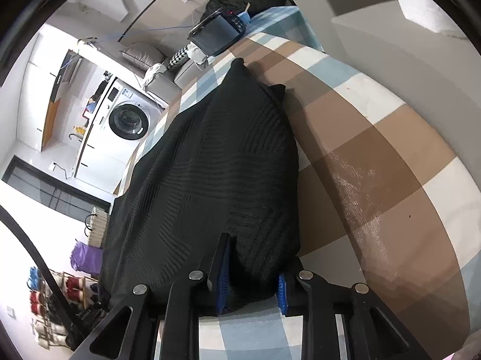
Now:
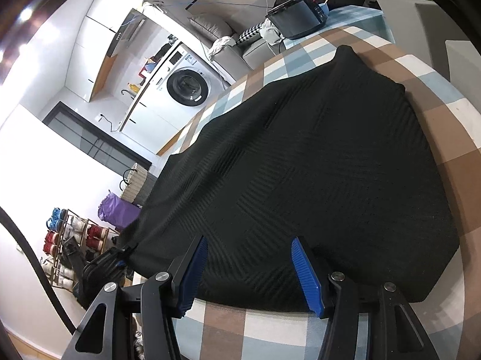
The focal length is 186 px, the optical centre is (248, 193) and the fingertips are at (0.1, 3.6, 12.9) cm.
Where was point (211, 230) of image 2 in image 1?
[147, 261]
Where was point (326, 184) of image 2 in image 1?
[206, 206]
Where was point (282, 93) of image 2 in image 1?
[181, 126]
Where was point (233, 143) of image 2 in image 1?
[150, 181]
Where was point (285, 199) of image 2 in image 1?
[183, 225]
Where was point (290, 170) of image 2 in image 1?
[185, 198]
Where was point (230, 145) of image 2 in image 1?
[148, 183]
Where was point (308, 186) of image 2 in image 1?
[195, 211]
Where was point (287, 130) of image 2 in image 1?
[185, 161]
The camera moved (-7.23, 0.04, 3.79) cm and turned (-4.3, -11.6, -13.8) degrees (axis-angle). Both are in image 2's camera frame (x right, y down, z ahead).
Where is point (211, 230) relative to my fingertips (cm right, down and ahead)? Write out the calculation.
Match in image 1: (147, 261)
Lens distortion: too large to triangulate
Estimated depth ~ 22.9 cm
Right of the camera ~ -4.7 cm
Down from the camera ~ 4.7 cm
Offset = (right, down, depth) - fingertips = (-4.7, 4.7, 22.9) - (0.1, 3.6, 12.9) = (-4.8, 1.1, 10.0) cm
Would the fingertips close on that exact spot? no
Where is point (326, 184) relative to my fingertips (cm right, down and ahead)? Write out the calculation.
Match in image 1: (206, 206)
Lens distortion: small
Without the rotation = (206, 206) rotated by (4.3, 11.6, 13.8) degrees = (244, 186)
Disparity in x = 244 - 326 = -82 px
Pixels from centre = 244 - 248 = -4 px
Depth = (focal length * move right - pixels from centre * move ahead) / disparity = (186 * (-7.23) - (-4) * 3.79) / (-82) = (-1344.78 - (-15.16)) / (-82) = -1329.62 / (-82) = 16.2 cm
Right of the camera ~ 7.1 cm
Down from the camera ~ -0.9 cm
Offset = (right, down, depth) - fingertips = (7.1, -0.9, 16.2) - (0.1, 3.6, 12.9) = (7.0, -4.5, 3.3) cm
Would the fingertips close on that exact spot? no
